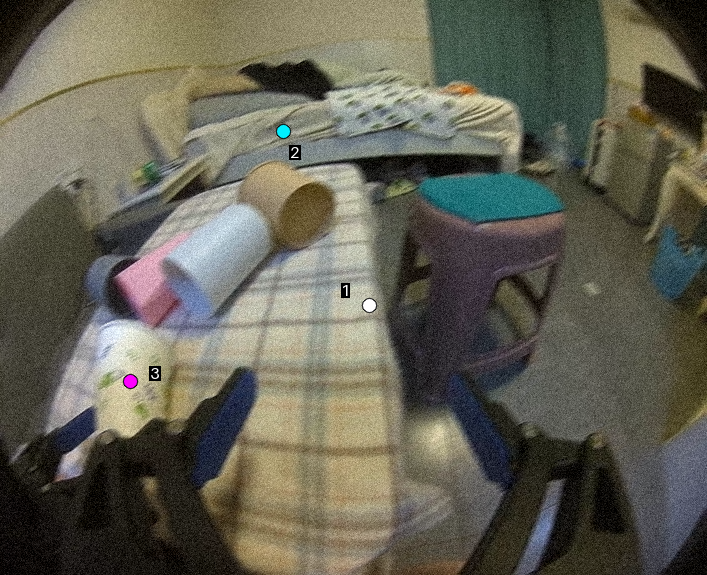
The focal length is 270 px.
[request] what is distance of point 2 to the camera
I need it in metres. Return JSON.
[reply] {"estimate_m": 1.201}
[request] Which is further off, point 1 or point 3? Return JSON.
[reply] {"estimate": "point 1"}
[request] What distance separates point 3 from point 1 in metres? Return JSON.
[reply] {"estimate_m": 0.189}
